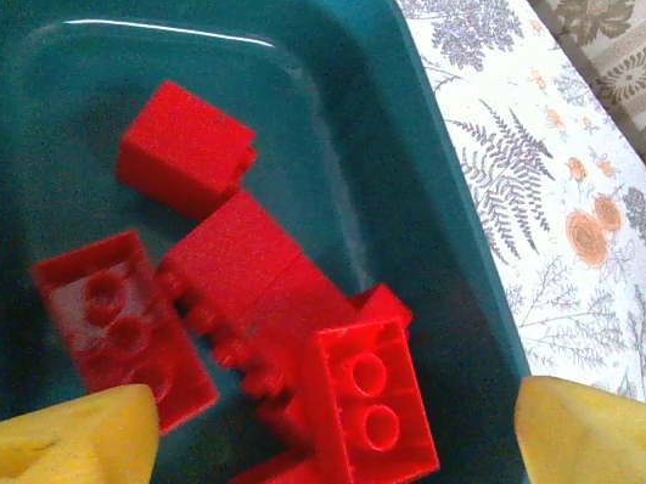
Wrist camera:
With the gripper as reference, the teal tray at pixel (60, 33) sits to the left.
